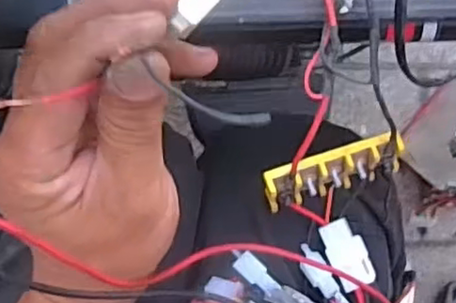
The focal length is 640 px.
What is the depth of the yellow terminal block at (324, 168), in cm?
36.9
